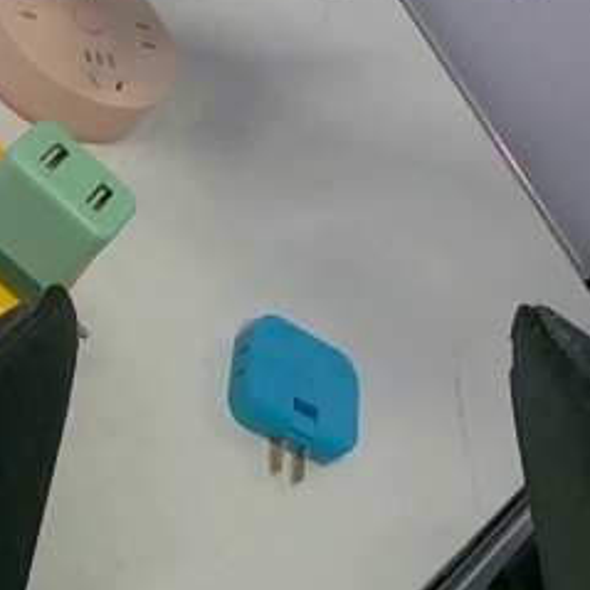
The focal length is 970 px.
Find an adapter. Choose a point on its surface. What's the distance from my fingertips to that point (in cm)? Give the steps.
Where the fingertips would meet: pixel (291, 321), depth ≈ 14.9 cm
Adapter: pixel (292, 383), depth ≈ 43.9 cm
Ahead = object depth − fingertip depth = 43.9 − 14.9 = 29.0 cm
Right of the fingertips ≈ -1.1 cm
Down from the fingertips ≈ 6.3 cm
Total distance = √(ahead² + right² + down²) = √(29.0² + (-1.1)² + 6.3²) = 29.7 cm
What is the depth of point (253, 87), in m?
0.577
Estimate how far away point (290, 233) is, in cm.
52.6
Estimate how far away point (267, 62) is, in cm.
60.2
